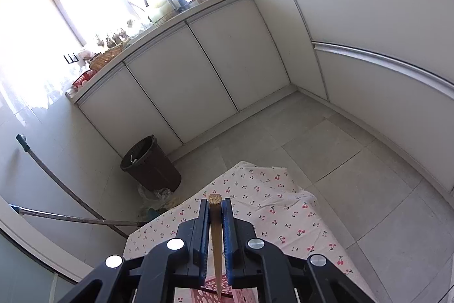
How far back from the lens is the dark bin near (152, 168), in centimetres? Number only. 100.1
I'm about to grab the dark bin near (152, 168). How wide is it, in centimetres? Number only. 21.6
